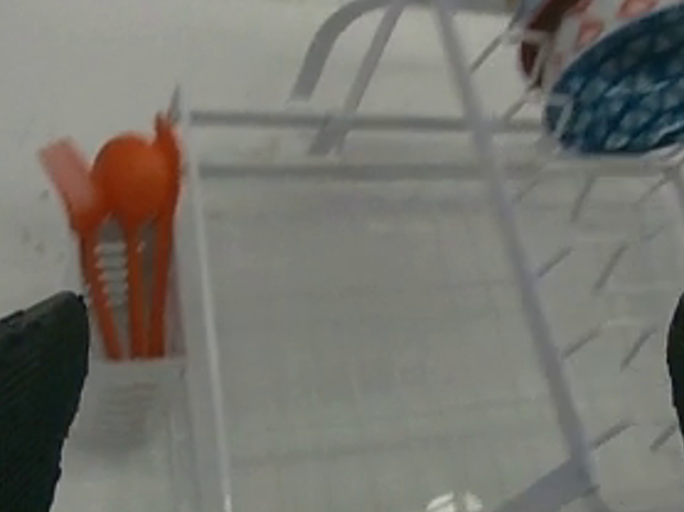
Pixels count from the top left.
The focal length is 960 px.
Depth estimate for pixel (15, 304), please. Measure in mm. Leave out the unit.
583
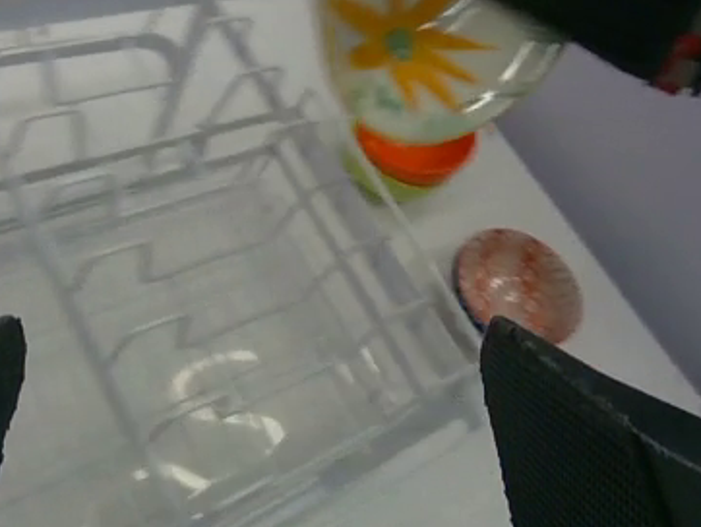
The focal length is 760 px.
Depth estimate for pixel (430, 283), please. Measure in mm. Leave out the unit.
725
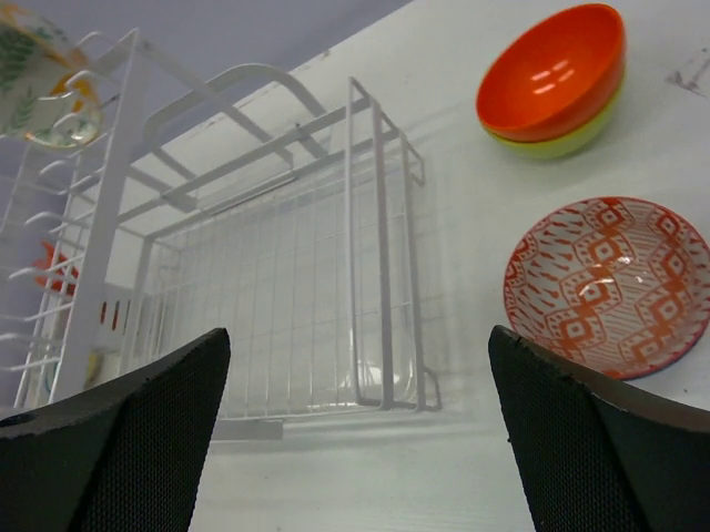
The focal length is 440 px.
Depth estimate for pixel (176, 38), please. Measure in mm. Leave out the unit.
603
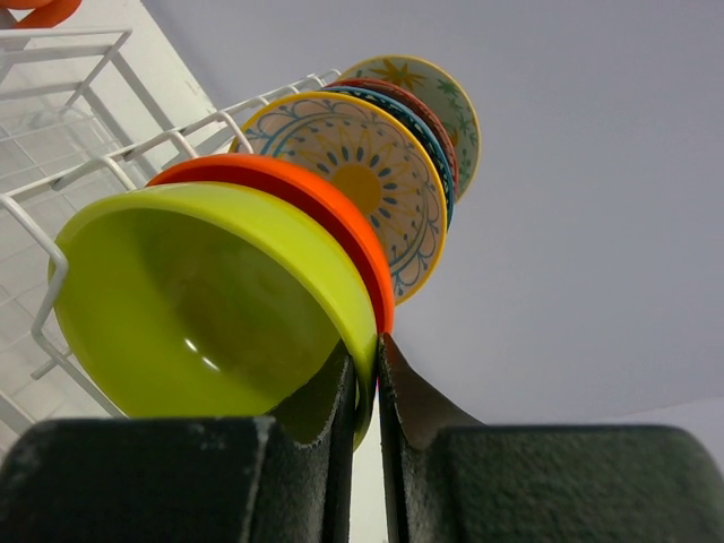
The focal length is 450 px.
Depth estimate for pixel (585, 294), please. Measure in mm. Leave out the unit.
631
